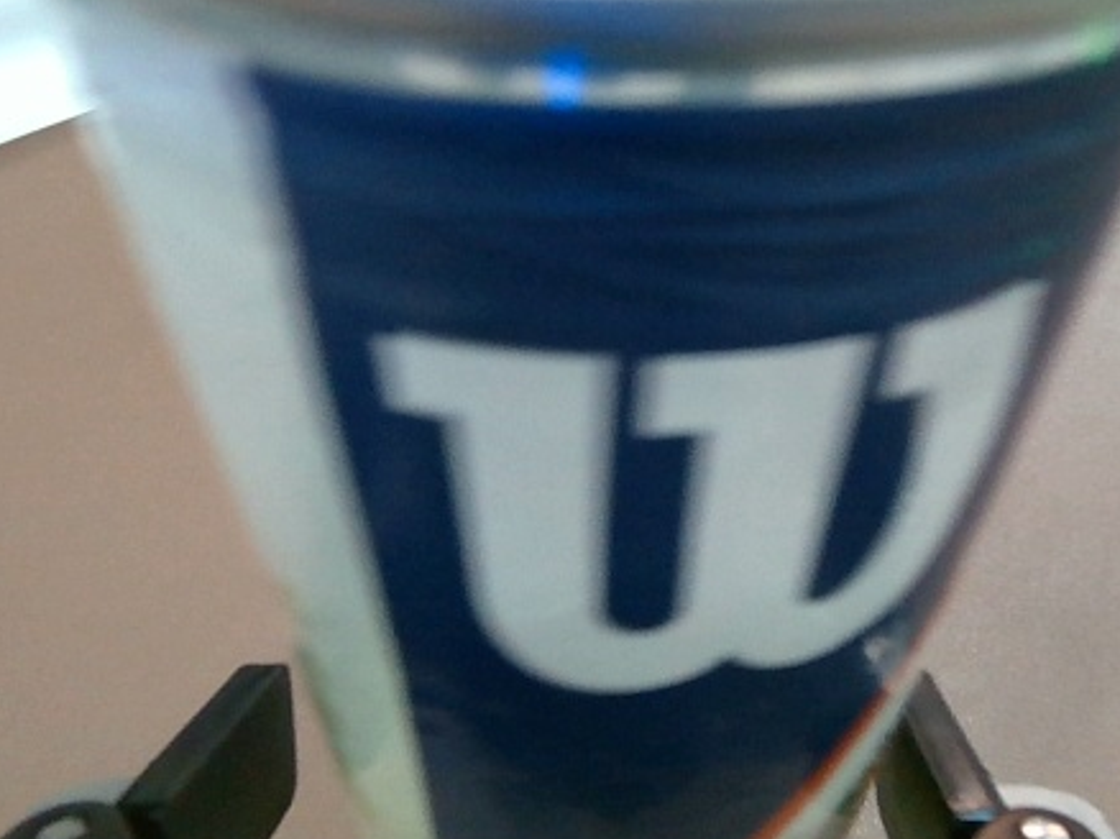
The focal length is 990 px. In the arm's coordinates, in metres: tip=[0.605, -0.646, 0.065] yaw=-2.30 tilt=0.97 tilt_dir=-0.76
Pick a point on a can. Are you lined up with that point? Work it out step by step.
Can: pixel (666, 392)
Spot straight below the gripper: (585, 726)
Offset right in the image ≈ 0.009 m
Offset up in the image ≈ -0.010 m (as if seen from straight overhead; perspective puts the point's pixel above the landing spot)
Image right, in the arm's axes = (cos(yaw), sin(yaw)) = (cos(-2.30), sin(-2.30)) = (-0.666, -0.746)
Image up, in the arm's axes = (-sin(yaw), cos(yaw)) = (0.746, -0.666)
Move = offset right × image right + offset up × image up = 0.009 × (-0.666, -0.746) + (-0.010) × (0.746, -0.666) = (-0.013, 0.000) m
Goal = tip + move = (0.605, -0.646) + (-0.013, 0.000) = (0.592, -0.646) m
Length of the move = √((-0.013)² + 0.000²) = 0.013 m
Lined up (within 0.02 m)? 0.013 < 0.02, so yes
